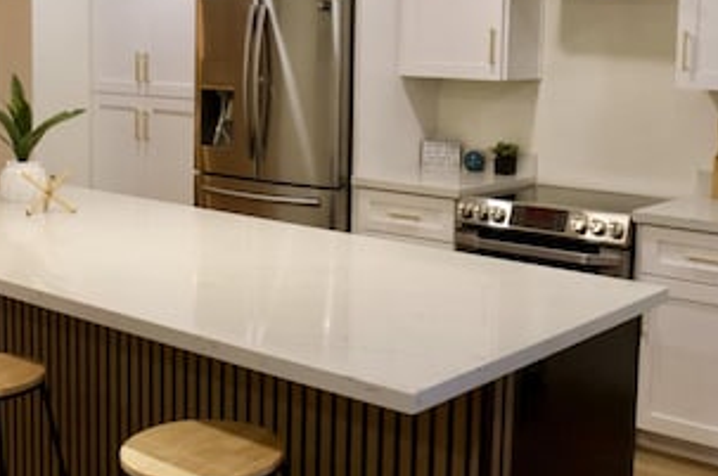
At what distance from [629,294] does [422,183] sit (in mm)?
2059

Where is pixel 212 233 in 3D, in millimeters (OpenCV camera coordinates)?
(-440, -16, 3307)

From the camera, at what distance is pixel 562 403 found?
2.43 m

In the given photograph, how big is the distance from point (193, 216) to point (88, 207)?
1.30ft

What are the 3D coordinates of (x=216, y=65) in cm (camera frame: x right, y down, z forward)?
(-66, -81, 508)

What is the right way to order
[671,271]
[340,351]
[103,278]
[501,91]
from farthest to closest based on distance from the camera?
[501,91], [671,271], [103,278], [340,351]

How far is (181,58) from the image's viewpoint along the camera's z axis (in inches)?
212

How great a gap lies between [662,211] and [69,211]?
209cm

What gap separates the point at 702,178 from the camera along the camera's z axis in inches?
174

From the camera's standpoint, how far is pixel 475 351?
2084mm

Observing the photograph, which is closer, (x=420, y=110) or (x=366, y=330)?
(x=366, y=330)

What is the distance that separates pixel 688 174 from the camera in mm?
4460

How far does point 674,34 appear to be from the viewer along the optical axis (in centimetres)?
441

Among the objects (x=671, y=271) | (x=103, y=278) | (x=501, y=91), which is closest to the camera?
(x=103, y=278)

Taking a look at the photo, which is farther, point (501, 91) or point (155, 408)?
point (501, 91)

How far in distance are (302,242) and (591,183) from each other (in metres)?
1.96

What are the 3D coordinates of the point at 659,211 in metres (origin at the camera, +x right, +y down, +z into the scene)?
(1.10, -0.10, 3.98)

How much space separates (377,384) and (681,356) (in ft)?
7.81

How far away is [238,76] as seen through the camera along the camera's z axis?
499 centimetres

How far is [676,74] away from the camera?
419cm

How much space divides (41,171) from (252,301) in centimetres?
155

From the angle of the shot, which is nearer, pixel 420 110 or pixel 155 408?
pixel 155 408

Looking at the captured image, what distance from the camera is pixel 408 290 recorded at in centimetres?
260
